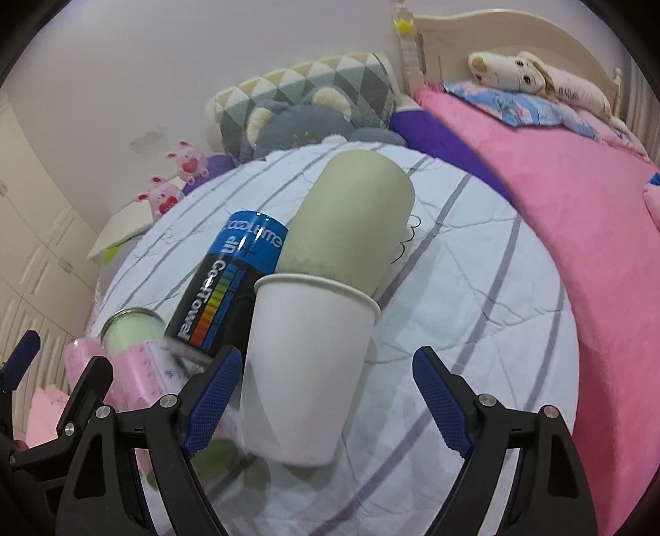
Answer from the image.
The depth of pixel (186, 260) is 10.4 inches.
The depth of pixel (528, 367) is 4.6 inches.
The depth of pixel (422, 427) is 4.8 inches.
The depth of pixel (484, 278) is 6.4 inches.
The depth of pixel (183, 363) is 6.0 inches.
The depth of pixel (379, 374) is 5.8 inches.
